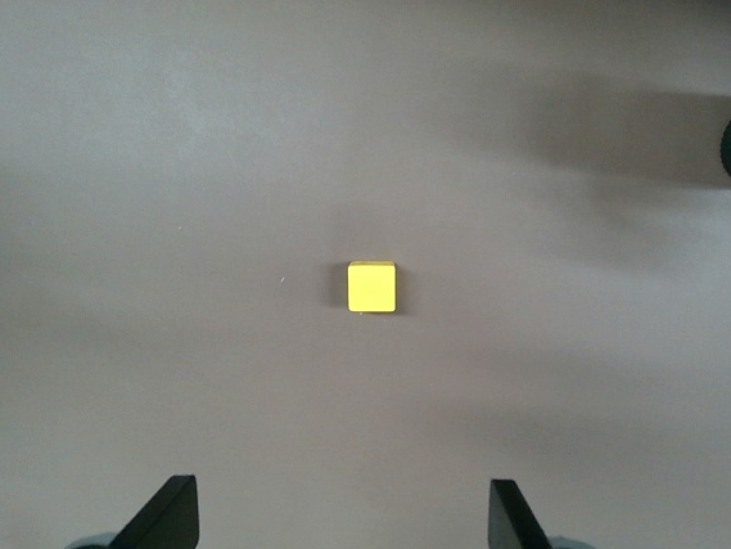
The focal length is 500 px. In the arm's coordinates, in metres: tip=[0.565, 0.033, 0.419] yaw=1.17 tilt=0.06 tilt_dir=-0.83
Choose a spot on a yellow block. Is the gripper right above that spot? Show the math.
Yellow block: pixel (374, 287)
Going straight down, the gripper lands at: (375, 309)
Error right in the picture: about 0.000 m
Error up in the picture: about 0.023 m
Picture right, in the arm's axes = (cos(yaw), sin(yaw)) = (cos(1.17), sin(1.17)) = (0.390, 0.921)
Picture up, in the arm's axes = (-sin(yaw), cos(yaw)) = (-0.921, 0.390)
Move = error right * picture right + error up * picture up = 0.000 * (0.390, 0.921) + 0.023 * (-0.921, 0.390) = (-0.021, 0.009) m
Goal = tip + move = (0.565, 0.033) + (-0.021, 0.009) = (0.544, 0.042) m
Distance to move = sqrt((-0.021)^2 + 0.009^2) = 0.023 m
Lined up (within 0.02 m)? 0.023 >= 0.02, so no
